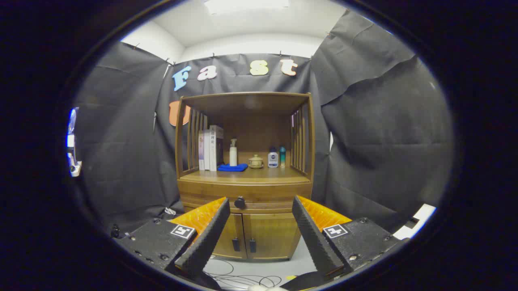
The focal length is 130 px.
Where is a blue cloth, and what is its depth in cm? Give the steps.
Location: (225, 168)
Opposite edges: (217, 168), (247, 167)
Span in the image = √((247 − 217)² + (168 − 167)²) = 30 px
True span ≈ 16.1 cm
Distance = focal length × true span ÷ span in the image = 130 × 16.1 ÷ 30 = 69.8 cm
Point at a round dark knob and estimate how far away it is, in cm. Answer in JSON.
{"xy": [240, 201], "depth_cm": 42.4}
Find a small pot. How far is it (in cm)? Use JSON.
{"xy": [254, 161], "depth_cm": 74.7}
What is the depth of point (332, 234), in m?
0.057
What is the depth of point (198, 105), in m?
0.561
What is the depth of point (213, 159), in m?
0.664
